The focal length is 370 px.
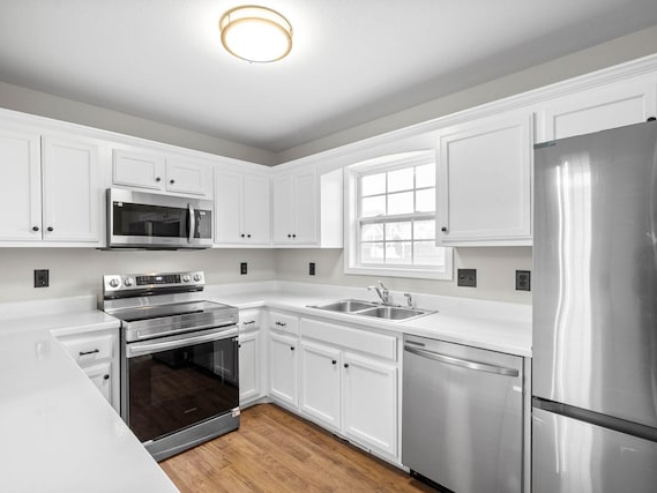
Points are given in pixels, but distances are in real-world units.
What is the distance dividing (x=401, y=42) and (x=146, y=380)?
2482 mm

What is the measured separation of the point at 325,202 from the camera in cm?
318

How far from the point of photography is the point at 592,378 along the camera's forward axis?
1414mm

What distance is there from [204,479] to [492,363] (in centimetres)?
173

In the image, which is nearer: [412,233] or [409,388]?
[409,388]

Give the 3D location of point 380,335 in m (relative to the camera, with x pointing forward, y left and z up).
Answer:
(2.22, -0.31, -0.54)

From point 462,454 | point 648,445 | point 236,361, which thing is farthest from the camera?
point 236,361

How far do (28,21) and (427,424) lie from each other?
289 centimetres

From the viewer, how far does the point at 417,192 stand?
2.92m

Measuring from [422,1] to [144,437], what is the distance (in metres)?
2.82

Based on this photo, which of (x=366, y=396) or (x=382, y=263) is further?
(x=382, y=263)

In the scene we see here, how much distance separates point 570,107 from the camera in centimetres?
182

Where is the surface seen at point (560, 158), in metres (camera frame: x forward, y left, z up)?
(1.50, -0.94, 0.36)

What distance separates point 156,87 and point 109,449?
7.85ft

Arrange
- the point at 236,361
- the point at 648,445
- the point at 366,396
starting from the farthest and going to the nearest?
the point at 236,361 > the point at 366,396 > the point at 648,445

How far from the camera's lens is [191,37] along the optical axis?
1.90 m

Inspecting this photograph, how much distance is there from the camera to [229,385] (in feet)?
8.69

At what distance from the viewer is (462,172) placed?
220cm

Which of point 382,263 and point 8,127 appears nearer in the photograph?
point 8,127

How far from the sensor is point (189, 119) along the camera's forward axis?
10.1 ft

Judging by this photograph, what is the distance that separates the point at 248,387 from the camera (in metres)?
2.92

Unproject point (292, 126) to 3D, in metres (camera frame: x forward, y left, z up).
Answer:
(3.29, 0.33, 1.08)

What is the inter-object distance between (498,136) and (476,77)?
0.62m
